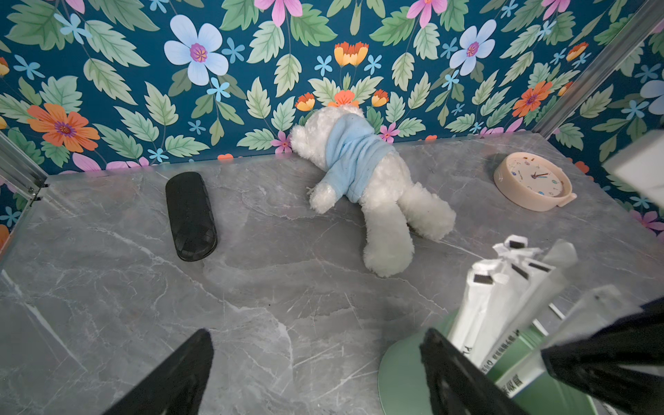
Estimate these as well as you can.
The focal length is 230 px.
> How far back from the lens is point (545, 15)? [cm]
Roughly 43.4cm.
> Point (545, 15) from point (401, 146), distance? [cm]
Roughly 32.7cm.
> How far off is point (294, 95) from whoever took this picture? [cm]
Roughly 42.9cm.
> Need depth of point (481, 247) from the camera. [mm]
Roughly 412mm.
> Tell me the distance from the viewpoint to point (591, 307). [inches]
Roughly 4.9in.
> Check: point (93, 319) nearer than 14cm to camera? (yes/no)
No.
